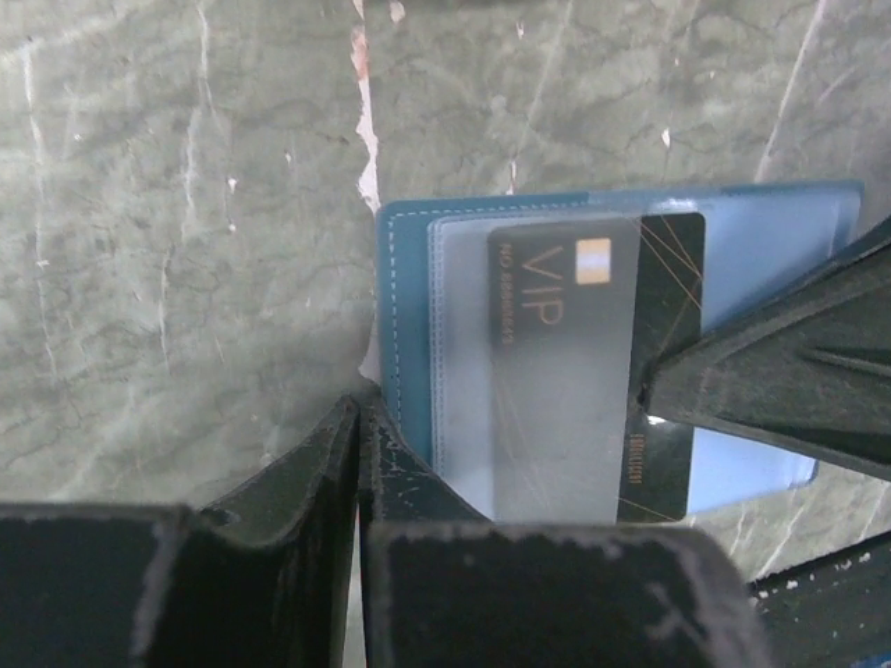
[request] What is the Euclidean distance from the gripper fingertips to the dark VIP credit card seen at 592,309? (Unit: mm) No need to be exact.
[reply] 69 mm.
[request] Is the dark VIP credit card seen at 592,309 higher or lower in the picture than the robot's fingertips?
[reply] Higher.
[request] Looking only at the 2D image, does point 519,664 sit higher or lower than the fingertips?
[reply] Lower.
